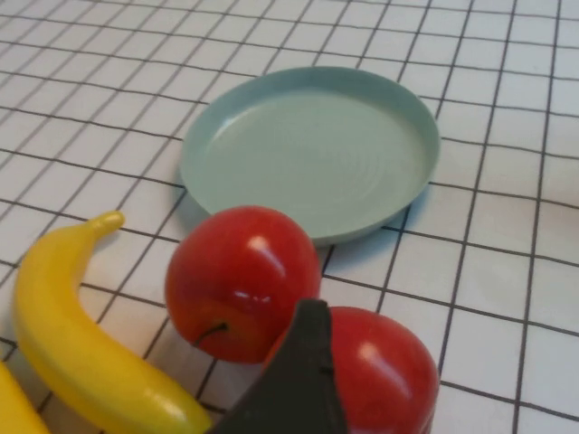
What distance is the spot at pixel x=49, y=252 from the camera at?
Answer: Approx. 320 millimeters.
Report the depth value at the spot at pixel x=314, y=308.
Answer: Approx. 109 millimeters.
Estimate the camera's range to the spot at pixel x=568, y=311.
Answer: Approx. 294 millimeters.
